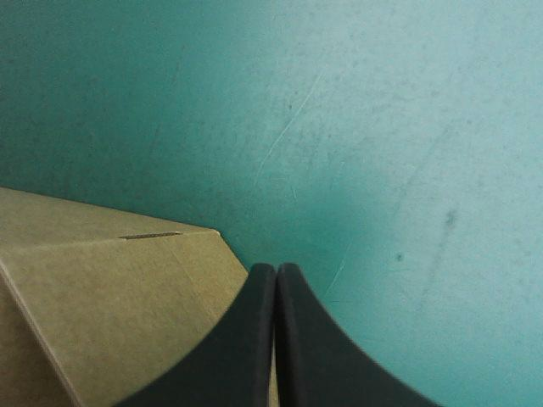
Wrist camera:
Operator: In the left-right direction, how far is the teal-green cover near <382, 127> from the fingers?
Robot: 67mm to the right
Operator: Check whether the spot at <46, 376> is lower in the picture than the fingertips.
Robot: Yes
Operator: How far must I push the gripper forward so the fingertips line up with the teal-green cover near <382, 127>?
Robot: Roughly 151mm
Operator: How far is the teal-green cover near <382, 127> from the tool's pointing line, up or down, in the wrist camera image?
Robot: 14mm up
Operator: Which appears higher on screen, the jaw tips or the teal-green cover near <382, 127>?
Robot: The teal-green cover near <382, 127>
